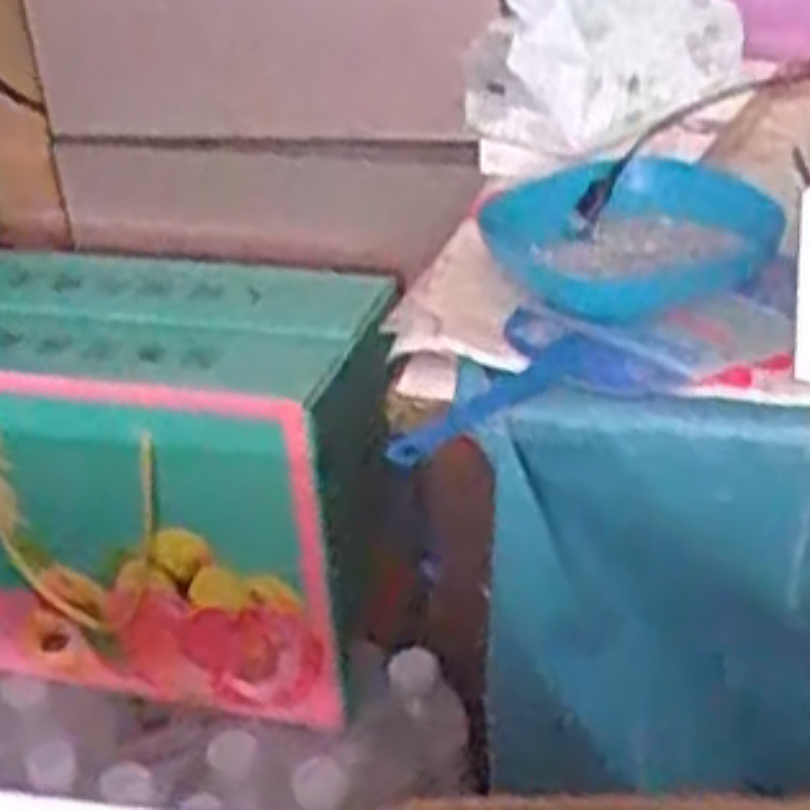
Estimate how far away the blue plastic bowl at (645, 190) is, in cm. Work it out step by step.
Edges: (504, 272), (770, 196)
Physical span ~ 14.1 cm
Span in pixels = sqrt((770 - 504)**2 + (272 - 196)**2) = 277 px
Focal length ~ 1630 px
Depth = focal length * physical span / span in pixels = 1630 * 14.1 / 277 = 83.0 cm
